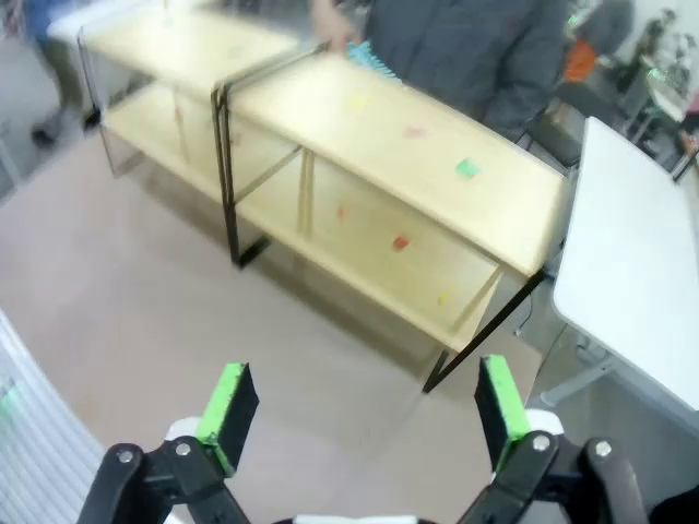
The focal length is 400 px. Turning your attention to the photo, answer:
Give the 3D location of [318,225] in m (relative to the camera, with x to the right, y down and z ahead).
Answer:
(-0.047, -0.066, 0.584)

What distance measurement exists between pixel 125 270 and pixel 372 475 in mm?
565

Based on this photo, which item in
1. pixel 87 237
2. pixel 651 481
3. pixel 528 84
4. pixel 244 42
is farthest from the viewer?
pixel 651 481

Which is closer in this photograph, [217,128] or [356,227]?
[217,128]

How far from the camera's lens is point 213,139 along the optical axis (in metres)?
0.660

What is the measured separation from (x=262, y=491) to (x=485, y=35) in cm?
93.5

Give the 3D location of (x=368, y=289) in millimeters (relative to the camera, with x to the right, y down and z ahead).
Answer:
(25, 27, 535)

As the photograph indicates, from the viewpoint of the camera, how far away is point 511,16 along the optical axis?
2.149 feet

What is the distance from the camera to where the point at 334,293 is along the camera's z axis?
713 mm

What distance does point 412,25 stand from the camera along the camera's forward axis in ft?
2.419

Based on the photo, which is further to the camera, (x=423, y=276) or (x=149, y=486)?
(x=423, y=276)

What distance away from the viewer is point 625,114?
346.9 cm

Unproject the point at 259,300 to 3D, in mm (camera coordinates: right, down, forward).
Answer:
(-159, 54, 678)

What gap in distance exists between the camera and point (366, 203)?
625mm

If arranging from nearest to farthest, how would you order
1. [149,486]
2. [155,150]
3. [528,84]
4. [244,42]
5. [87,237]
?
1. [149,486]
2. [244,42]
3. [155,150]
4. [87,237]
5. [528,84]

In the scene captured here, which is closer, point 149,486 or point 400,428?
point 149,486

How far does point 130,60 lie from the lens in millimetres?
474

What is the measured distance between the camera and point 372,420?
591mm

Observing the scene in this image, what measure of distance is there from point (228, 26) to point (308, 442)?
685 mm

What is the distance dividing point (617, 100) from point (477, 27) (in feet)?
14.406

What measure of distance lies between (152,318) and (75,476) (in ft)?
1.190

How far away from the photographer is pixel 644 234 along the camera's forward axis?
1.015 m

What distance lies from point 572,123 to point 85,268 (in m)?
3.211
